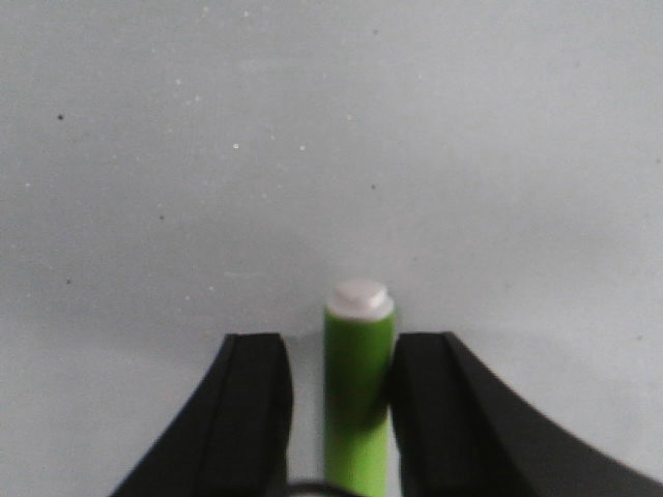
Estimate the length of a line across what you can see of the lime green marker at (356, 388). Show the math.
True size ≈ 1.4 cm
Endpoints: (324, 387), (384, 389)
Apparent size = √((384 − 324)² + (389 − 387)²) = 60 px
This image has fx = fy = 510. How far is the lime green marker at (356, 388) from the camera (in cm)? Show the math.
Depth = focal length × true size ÷ apparent size = 510 × 1.4 ÷ 60 = 11.9 cm
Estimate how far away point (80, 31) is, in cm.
10.8
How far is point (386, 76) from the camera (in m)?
0.111
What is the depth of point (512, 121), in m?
0.114
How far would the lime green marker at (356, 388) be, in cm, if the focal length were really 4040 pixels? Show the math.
Depth = focal length × true size ÷ apparent size = 4040 × 1.4 ÷ 60 = 94.3 cm
